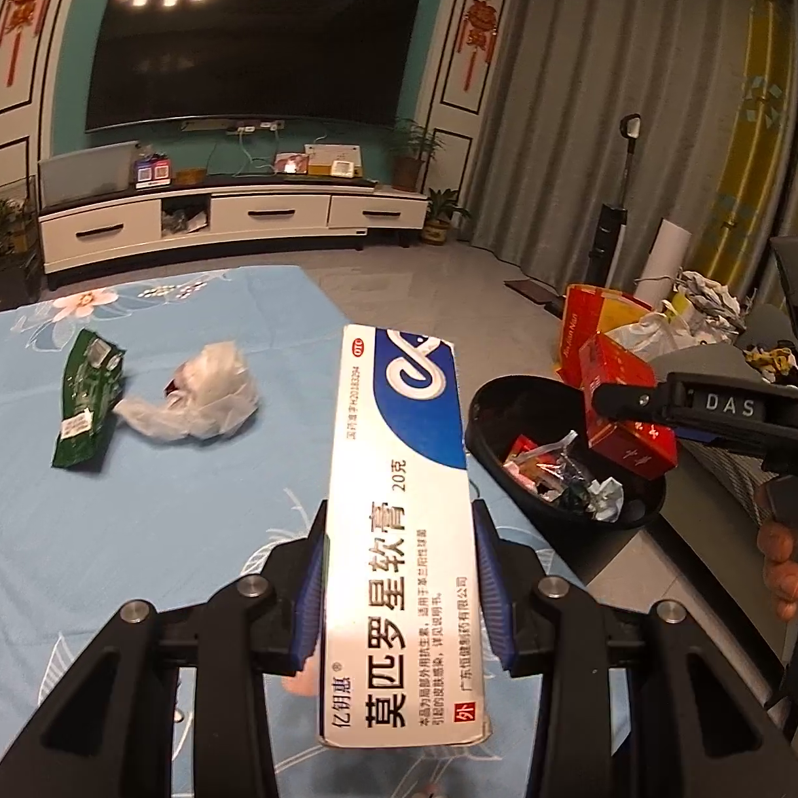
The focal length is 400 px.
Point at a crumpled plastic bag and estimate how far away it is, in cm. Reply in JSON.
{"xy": [202, 403], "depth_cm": 27.6}
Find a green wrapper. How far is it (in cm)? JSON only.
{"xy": [88, 397], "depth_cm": 24.8}
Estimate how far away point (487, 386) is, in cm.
41.8
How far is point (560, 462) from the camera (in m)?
0.434
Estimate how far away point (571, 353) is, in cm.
131.0
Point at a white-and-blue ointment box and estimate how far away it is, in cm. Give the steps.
Pixel: (402, 534)
Edges: (326, 536), (474, 536)
Size in the image = 474 - 326 = 148 px
Physical size: about 3.9 cm
Distance from the camera = focal length * physical size / size in the image = 400 * 3.9 / 148 = 10.5 cm
